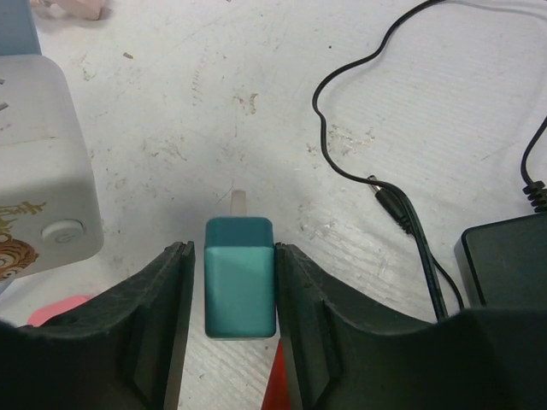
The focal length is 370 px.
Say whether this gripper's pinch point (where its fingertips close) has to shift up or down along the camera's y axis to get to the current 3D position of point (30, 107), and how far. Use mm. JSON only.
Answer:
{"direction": "up", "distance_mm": 48}

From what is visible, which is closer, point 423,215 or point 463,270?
point 463,270

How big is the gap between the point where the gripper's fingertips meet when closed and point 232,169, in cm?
9.4

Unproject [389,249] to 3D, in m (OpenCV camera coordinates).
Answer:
(0.058, 0.023, 0.193)

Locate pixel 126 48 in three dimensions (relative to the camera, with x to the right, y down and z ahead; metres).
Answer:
(-0.121, -0.130, 0.295)

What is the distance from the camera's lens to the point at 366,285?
0.19 metres

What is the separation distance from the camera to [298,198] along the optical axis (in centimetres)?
21.5

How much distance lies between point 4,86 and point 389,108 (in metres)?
0.18

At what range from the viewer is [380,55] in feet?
0.74

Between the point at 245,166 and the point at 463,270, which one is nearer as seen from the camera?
the point at 463,270

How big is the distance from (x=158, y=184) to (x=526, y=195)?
0.20 m

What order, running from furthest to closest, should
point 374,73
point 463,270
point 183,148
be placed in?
point 183,148 > point 374,73 > point 463,270

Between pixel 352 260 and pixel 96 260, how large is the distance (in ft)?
0.55

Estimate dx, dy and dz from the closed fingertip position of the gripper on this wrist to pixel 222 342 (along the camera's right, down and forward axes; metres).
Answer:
(-0.012, 0.058, 0.054)

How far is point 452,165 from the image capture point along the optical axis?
196mm

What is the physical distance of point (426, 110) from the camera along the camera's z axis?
20.8cm

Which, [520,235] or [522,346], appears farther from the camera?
[520,235]

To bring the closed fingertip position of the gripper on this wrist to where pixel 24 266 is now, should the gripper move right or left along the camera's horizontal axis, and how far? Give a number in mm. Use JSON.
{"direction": "left", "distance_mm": 67}

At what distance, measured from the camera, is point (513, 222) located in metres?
0.15

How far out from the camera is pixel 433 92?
0.689ft

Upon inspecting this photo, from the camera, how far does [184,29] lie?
0.28 metres

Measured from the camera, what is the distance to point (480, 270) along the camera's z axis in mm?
152

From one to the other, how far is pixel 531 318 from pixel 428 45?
0.719 ft

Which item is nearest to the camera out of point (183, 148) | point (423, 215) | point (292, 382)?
point (292, 382)

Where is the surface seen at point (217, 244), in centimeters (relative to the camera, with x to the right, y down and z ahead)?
(-2.0, 1.4, 13.0)

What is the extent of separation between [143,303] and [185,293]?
43mm

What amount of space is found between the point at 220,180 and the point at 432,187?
0.396 feet
